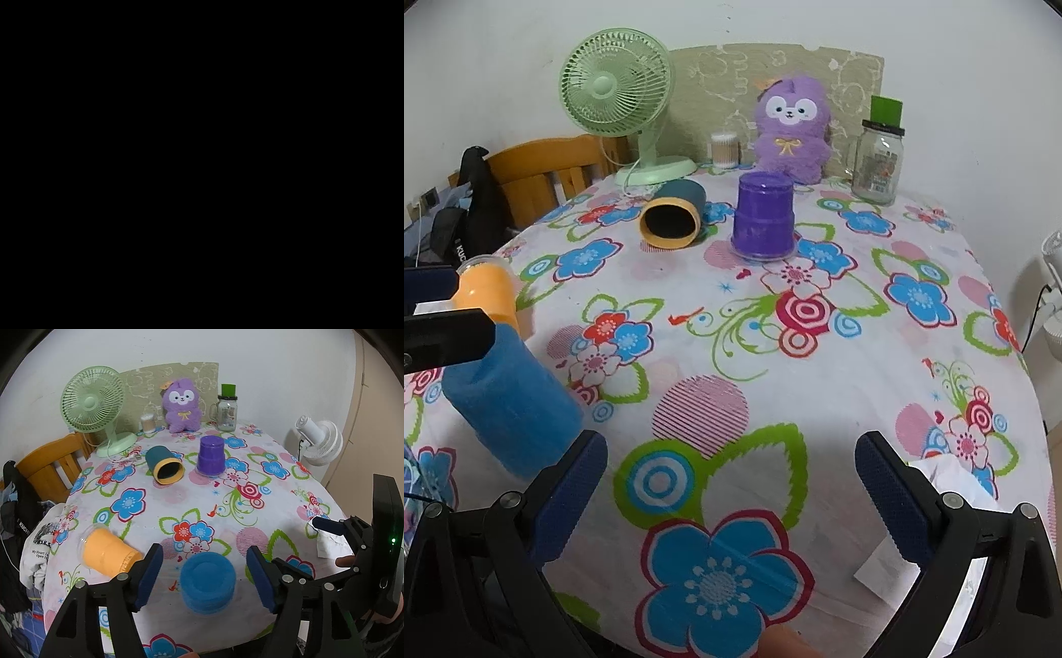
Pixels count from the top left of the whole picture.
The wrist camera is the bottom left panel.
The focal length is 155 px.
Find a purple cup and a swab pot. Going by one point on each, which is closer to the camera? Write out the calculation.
Purple cup: at (211, 456), depth ~ 31.4 cm
Swab pot: at (148, 423), depth ~ 52.3 cm
Compare the depths: 31.4 < 52.3
Closer: purple cup
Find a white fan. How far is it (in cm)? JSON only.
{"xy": [319, 440], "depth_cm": 57.9}
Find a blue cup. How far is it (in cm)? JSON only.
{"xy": [208, 583], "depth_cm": 12.7}
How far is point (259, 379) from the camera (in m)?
0.504
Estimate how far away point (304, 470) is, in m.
0.381
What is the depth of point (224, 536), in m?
0.250
